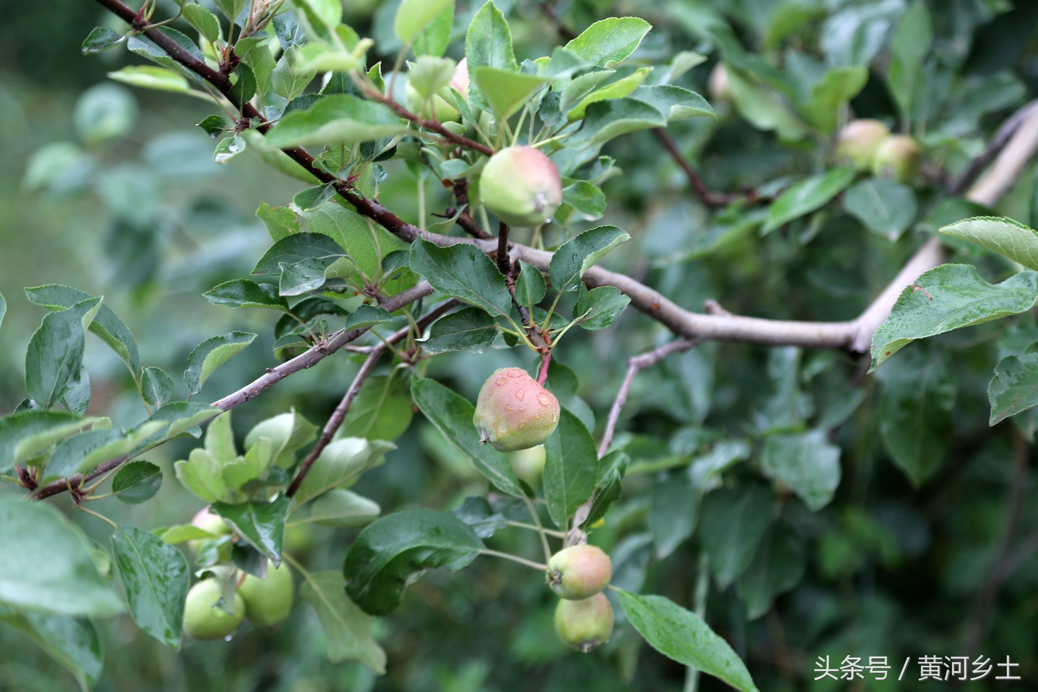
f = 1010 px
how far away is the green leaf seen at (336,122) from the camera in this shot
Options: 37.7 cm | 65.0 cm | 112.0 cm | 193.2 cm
37.7 cm
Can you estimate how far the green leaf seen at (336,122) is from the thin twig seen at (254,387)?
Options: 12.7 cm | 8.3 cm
12.7 cm
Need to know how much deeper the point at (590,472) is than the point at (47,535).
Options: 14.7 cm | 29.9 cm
14.7 cm
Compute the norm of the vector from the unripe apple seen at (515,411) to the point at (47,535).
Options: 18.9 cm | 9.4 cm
18.9 cm
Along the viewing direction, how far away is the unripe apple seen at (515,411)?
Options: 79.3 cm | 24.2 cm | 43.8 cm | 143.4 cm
43.8 cm
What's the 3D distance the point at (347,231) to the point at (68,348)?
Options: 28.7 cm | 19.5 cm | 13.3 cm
13.3 cm
